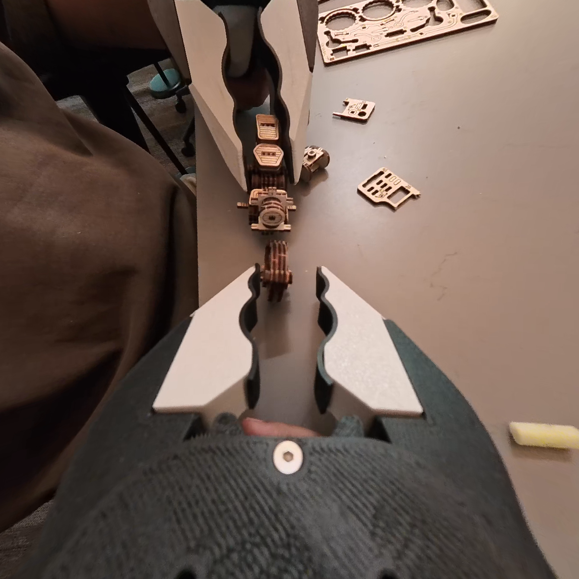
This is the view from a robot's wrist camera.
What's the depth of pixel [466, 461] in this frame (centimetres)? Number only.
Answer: 5
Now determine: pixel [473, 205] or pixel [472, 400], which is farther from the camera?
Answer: pixel [473, 205]
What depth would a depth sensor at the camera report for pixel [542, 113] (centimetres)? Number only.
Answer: 19
